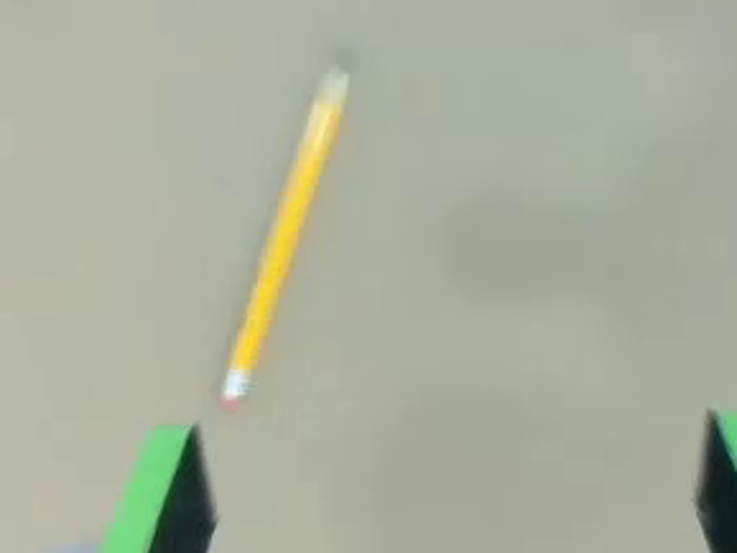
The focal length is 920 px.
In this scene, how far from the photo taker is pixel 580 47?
349 mm

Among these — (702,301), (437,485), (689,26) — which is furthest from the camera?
(437,485)

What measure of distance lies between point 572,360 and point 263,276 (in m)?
0.13

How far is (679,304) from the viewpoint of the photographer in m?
0.37

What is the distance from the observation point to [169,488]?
0.15 meters

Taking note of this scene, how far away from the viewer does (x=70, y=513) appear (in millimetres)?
416

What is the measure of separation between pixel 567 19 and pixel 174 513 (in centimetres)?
26.9

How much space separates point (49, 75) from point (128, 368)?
130 mm

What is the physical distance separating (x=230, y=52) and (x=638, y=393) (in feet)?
0.73

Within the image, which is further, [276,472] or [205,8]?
[276,472]

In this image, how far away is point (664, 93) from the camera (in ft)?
1.15

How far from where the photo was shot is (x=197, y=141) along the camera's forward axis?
36.9 centimetres

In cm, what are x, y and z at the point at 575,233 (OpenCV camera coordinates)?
(8.3, -1.7, 36.7)

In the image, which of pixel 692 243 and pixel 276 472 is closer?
pixel 692 243

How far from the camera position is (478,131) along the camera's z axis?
360mm

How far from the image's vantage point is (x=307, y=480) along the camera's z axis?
0.40m

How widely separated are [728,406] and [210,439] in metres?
0.23

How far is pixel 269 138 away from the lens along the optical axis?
36.7 centimetres

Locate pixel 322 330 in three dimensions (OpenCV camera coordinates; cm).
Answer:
(-1.9, 2.2, 38.4)

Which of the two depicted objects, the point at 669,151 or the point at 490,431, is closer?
the point at 669,151

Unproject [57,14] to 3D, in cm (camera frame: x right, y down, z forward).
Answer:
(-13.2, -10.7, 36.2)

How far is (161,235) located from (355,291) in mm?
84

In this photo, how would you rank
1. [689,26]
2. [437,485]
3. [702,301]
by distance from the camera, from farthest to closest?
[437,485] → [702,301] → [689,26]
